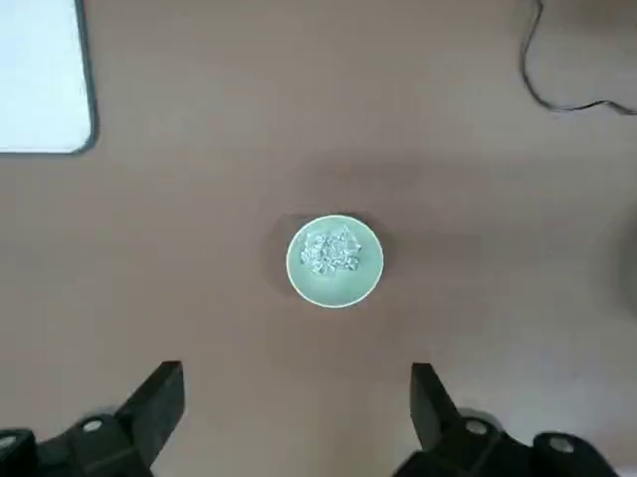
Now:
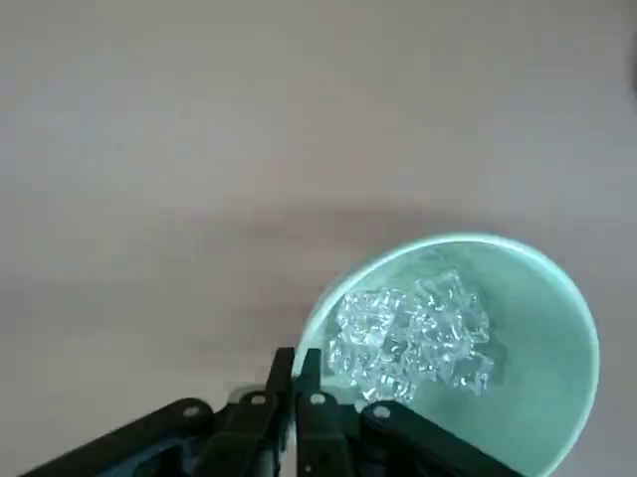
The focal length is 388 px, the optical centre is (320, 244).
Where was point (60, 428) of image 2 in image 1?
[209, 312]
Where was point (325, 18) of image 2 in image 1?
[332, 66]
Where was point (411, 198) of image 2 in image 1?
[392, 163]
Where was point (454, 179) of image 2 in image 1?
[417, 149]
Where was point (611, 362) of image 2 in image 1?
[531, 251]
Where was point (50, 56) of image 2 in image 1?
[187, 109]
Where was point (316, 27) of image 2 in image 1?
[327, 72]
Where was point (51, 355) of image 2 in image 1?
[201, 271]
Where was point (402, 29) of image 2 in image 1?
[377, 65]
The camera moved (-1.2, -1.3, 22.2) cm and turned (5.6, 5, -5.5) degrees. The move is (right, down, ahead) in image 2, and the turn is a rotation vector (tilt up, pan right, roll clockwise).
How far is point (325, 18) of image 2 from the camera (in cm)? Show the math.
Same point in image 1: (332, 66)
Lens distortion: small
With the camera's turn undone = (332, 66) rotated by (-5.6, -5, 5.5) degrees = (313, 110)
Disparity in y = 110 - 18 = 92 px
Pixels from centre = 110 - 244 = -134 px
Depth = (focal length · move down - pixels from centre · move ahead) / disparity = (388 · (-1.3) - (-134) · 22.2) / 92 = (-504.4 - (-2974.8)) / 92 = 2470.4 / 92 = 26.9 cm
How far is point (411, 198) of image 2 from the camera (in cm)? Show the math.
Same point in image 1: (392, 163)
Lens distortion: small
With the camera's turn undone = (392, 163) rotated by (-5.6, -5, 5.5) degrees = (362, 208)
Disparity in x = 362 - 411 = -49 px
Pixels from centre = 362 - 320 = 42 px
Depth = (focal length · move right - pixels from centre · move ahead) / disparity = (388 · (-1.2) - 42 · 22.2) / (-49) = (-465.6 - 932.4) / (-49) = -1398 / (-49) = 28.5 cm
